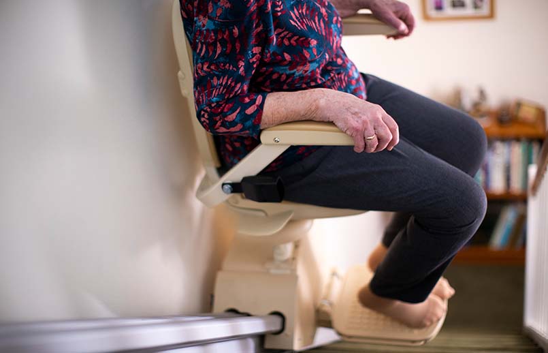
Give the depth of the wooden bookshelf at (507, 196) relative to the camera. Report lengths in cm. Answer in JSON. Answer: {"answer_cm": 437.7}
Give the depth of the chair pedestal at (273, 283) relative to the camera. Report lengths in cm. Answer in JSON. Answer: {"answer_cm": 271.5}
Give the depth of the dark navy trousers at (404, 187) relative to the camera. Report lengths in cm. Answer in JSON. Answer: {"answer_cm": 235.9}
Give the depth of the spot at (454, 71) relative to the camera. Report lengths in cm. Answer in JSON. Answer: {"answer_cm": 440.8}
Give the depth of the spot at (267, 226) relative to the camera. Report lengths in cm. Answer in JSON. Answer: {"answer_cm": 254.9}
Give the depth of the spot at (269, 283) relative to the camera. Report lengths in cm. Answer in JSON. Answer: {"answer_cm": 271.3}
